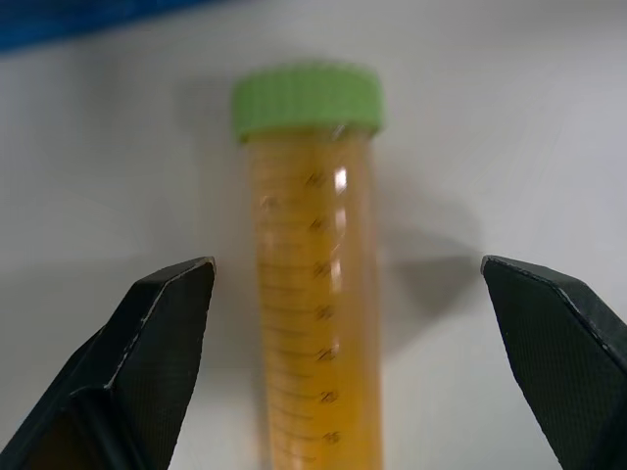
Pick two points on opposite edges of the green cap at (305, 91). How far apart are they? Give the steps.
True span ≈ 1.3 cm
Endpoints: (304, 63), (308, 125)
Span in pixels = √((308 - 304)² + (125 - 63)²) = 62 px
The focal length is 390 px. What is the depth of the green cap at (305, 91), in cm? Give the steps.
Depth = focal length × true span / span in pixels = 390 × 1.3 / 62 = 8.2 cm
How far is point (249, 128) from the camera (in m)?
0.09
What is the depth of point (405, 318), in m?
0.11
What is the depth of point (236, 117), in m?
0.09
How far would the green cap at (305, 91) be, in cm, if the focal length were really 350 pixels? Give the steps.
Depth = focal length × true span / span in pixels = 350 × 1.3 / 62 = 7.3 cm
